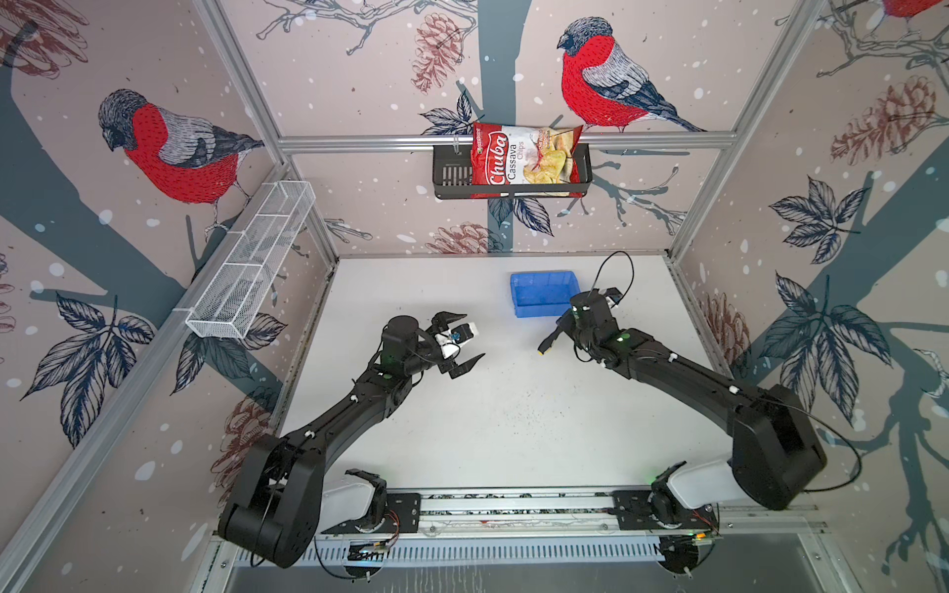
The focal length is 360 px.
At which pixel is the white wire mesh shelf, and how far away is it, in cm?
(235, 297), 72.6 cm
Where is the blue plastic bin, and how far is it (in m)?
(535, 295), 1.110 m
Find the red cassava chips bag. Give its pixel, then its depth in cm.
(503, 154), 89.1 cm
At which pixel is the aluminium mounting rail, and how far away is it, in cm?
(447, 513), 75.9 cm
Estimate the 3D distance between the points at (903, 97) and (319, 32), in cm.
107.5
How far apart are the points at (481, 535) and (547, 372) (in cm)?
39.3
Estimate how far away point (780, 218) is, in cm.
81.2
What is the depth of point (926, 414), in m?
0.556
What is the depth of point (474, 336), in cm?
69.9
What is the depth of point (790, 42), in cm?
76.9
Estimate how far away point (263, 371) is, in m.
0.903
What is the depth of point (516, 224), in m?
1.196
